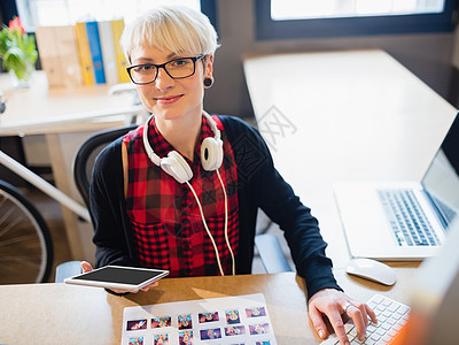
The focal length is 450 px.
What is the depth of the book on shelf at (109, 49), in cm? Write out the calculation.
Edges: (104, 21), (112, 84)
Real size ≈ 33.1 cm
Size in pixels = √((112 − 104)² + (84 − 21)²) = 64 px
Distance = focal length × real size / size in pixels = 450 × 33.1 / 64 = 232.7 cm
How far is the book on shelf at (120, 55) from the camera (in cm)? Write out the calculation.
Edges: (117, 19), (125, 83)
Real size ≈ 32.9 cm
Size in pixels = √((125 − 117)² + (83 − 19)²) = 64 px
Distance = focal length × real size / size in pixels = 450 × 32.9 / 64 = 231.3 cm
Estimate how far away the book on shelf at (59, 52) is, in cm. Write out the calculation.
Edges: (54, 25), (63, 86)
Real size ≈ 31.5 cm
Size in pixels = √((63 − 54)² + (86 − 25)²) = 62 px
Distance = focal length × real size / size in pixels = 450 × 31.5 / 62 = 228.6 cm
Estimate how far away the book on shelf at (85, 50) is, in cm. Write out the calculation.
Edges: (79, 22), (89, 85)
Real size ≈ 33.0 cm
Size in pixels = √((89 − 79)² + (85 − 22)²) = 64 px
Distance = focal length × real size / size in pixels = 450 × 33.0 / 64 = 232.0 cm
